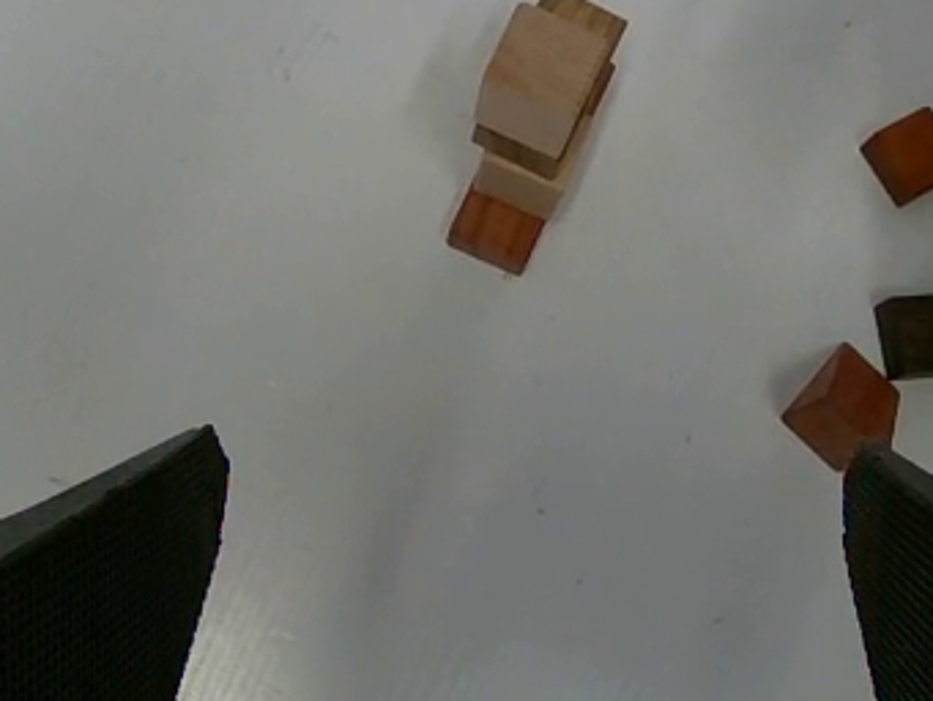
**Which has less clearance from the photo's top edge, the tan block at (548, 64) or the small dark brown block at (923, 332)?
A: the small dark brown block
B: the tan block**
B

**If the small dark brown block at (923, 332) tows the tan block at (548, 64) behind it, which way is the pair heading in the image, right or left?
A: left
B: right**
B

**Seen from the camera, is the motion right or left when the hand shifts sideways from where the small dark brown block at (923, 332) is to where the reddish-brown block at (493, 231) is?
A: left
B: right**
A

